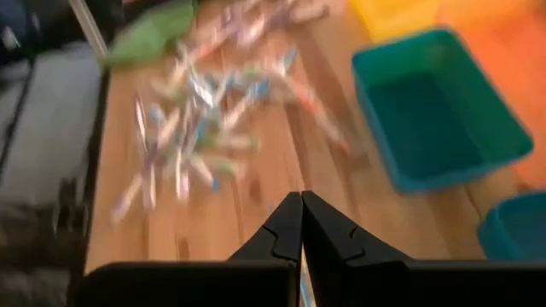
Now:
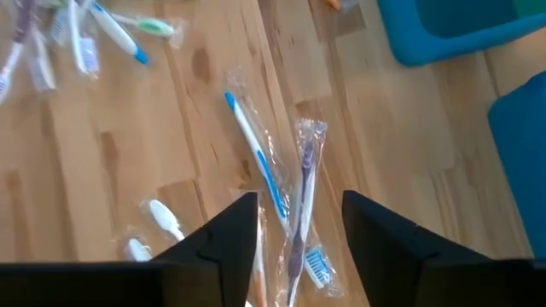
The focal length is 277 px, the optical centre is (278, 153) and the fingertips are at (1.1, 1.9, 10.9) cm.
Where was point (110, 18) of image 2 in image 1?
[199, 163]
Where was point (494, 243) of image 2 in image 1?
out of view
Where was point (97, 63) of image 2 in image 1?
[187, 191]
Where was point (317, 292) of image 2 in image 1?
out of view
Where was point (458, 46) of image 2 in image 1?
[431, 186]
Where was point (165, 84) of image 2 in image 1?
[229, 206]
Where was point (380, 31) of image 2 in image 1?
[382, 170]
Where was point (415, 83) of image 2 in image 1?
[411, 208]
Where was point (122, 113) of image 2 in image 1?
[197, 225]
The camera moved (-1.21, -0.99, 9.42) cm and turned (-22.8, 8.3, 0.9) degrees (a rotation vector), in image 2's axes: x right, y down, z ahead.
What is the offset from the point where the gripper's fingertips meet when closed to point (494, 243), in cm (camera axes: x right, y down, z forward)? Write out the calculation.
In image 1: out of view, so can't triangulate
Estimated depth ≈ 22.3 cm
Right of the camera ≈ 17.6 cm
Down from the camera ≈ 7.4 cm
From the fingertips = (right, down, depth) − fingertips = (17.6, 7.4, 22.3) − (1.1, 1.9, 10.9) = (16.5, 5.5, 11.4) cm
Between the fingers? no
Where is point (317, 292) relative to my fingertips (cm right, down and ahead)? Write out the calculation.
In image 1: out of view, so can't triangulate
Estimated depth ≈ 23.0 cm
Right of the camera ≈ 3.3 cm
Down from the camera ≈ 11.7 cm
From the fingertips = (right, down, depth) − fingertips = (3.3, 11.7, 23.0) − (1.1, 1.9, 10.9) = (2.2, 9.8, 12.1) cm
Between the fingers? no
